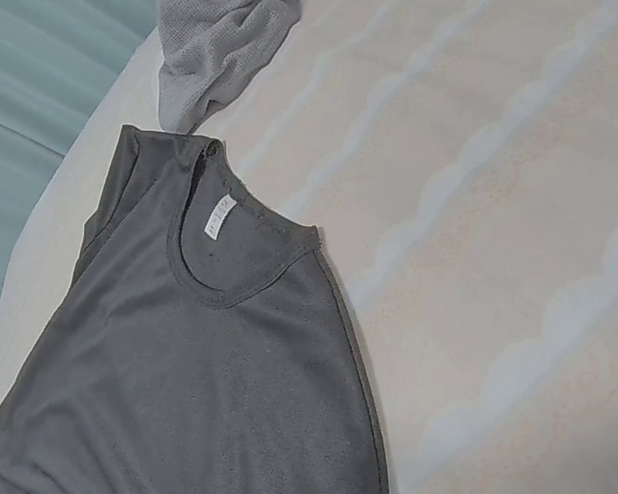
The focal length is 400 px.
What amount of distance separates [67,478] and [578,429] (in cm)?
36.9

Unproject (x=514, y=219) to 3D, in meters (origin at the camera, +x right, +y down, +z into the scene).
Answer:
(0.078, -0.012, 0.145)

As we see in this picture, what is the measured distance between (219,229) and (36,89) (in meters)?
1.546

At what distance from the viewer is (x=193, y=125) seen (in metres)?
0.397

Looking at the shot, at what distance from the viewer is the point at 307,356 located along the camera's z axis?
0.179 m

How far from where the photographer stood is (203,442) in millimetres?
195

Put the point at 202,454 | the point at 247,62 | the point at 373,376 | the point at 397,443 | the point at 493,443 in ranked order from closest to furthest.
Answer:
1. the point at 493,443
2. the point at 397,443
3. the point at 373,376
4. the point at 202,454
5. the point at 247,62

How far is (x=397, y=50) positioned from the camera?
0.789 ft

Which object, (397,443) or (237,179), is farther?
(237,179)

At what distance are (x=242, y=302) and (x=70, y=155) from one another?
119.0cm

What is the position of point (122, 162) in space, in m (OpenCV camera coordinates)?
(-0.202, -0.096, 0.417)

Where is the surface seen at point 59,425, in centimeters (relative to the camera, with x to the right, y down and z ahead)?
(-24.5, 16.9, 32.5)

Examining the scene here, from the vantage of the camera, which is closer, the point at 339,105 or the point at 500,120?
the point at 500,120

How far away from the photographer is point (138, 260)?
340 millimetres

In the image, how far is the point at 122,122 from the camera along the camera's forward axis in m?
0.716

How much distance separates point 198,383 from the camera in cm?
21.8

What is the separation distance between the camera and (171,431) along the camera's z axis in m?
0.215

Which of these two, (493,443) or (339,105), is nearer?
(493,443)

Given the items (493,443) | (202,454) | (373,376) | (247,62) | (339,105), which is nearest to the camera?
(493,443)

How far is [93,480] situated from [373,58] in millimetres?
360

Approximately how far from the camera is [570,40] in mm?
162

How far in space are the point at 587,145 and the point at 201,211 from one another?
9.85 inches

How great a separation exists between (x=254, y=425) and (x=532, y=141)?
17.6cm
